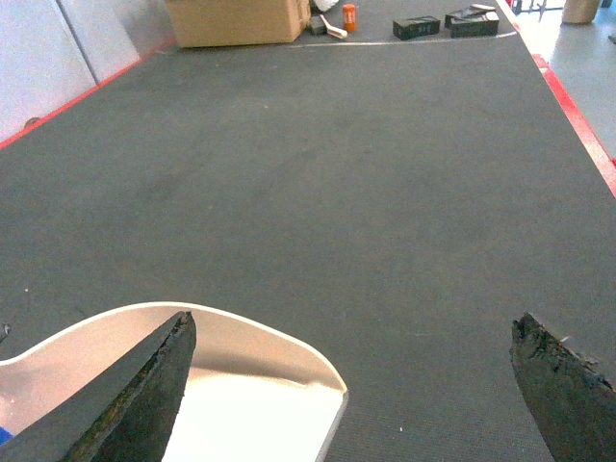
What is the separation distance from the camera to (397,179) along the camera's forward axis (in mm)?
646

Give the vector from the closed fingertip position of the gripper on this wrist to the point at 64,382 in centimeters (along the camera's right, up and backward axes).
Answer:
(-16.1, -6.5, -13.1)

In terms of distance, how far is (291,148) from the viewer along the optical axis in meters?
0.765

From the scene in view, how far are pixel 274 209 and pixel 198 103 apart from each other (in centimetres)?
55.5

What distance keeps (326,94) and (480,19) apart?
61.2 cm

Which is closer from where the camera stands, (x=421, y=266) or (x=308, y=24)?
(x=421, y=266)

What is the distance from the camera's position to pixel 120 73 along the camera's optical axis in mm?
1292

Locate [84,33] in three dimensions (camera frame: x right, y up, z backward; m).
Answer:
(-0.710, 0.636, -1.173)

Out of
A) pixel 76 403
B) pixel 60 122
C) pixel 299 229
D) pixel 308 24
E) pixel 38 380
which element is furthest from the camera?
pixel 308 24

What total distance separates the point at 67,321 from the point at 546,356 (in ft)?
1.755

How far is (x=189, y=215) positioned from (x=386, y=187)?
1.065 ft

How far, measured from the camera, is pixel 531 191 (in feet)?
1.922

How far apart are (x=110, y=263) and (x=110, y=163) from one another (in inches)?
13.52

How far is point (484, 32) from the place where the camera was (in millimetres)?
1170

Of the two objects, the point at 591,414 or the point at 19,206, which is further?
the point at 19,206

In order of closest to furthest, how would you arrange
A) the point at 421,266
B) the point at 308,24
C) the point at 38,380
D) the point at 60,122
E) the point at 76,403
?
the point at 76,403 < the point at 38,380 < the point at 421,266 < the point at 60,122 < the point at 308,24

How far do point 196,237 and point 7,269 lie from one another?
287 mm

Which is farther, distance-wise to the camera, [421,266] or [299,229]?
[299,229]

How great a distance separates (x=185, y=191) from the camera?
2.239 ft

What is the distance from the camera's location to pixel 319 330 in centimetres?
42.7

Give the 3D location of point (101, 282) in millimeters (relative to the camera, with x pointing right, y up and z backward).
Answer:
(-292, -59, -523)

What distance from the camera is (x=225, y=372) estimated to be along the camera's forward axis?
0.259 m

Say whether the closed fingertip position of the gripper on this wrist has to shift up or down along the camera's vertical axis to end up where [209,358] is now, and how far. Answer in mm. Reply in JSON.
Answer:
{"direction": "down", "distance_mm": 58}

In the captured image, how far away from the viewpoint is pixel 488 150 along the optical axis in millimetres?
686

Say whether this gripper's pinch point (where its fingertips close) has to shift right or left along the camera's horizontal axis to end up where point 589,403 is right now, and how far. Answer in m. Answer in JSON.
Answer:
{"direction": "right", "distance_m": 0.044}

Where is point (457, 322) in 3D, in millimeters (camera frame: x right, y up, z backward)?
(154, -90, -415)

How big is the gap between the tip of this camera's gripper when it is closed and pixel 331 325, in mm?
337
